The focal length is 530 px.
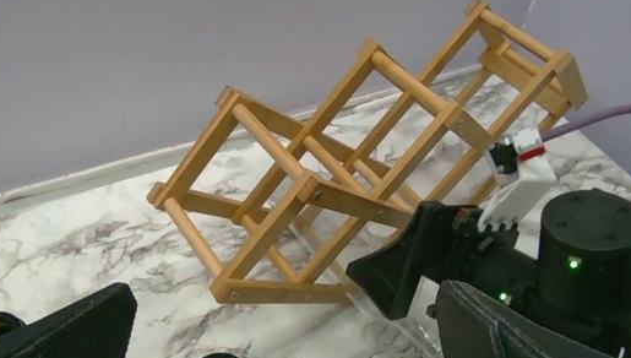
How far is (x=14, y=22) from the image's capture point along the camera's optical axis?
1.774 ft

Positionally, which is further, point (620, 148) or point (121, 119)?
point (620, 148)

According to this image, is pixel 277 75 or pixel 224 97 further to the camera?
pixel 277 75

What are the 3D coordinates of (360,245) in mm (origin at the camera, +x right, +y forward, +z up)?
(55, 639, -81)

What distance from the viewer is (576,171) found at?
0.762 m

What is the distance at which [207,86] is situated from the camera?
2.324ft

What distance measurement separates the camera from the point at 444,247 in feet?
1.349

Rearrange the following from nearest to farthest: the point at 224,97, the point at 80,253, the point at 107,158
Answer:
the point at 224,97, the point at 80,253, the point at 107,158

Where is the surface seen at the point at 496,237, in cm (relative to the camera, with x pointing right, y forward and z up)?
(14.4, 41.9, -4.7)

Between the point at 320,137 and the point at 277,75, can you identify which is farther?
the point at 277,75

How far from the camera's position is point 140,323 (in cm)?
55.3

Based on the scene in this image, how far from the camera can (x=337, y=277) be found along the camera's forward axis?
0.540 metres

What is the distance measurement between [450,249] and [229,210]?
0.230 meters

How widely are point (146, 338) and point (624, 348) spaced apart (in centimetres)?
43.5

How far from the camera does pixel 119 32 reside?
1.968 feet

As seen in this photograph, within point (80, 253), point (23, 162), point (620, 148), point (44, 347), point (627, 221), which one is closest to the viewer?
point (44, 347)

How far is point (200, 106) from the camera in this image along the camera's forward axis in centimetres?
72.4

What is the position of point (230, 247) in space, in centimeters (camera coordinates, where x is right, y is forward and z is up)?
(-10.1, 63.1, -8.2)

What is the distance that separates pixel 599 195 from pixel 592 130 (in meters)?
0.586

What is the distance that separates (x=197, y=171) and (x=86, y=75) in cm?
24.7

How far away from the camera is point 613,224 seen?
0.310 meters

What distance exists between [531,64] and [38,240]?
24.38 inches

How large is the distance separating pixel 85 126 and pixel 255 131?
1.088 feet
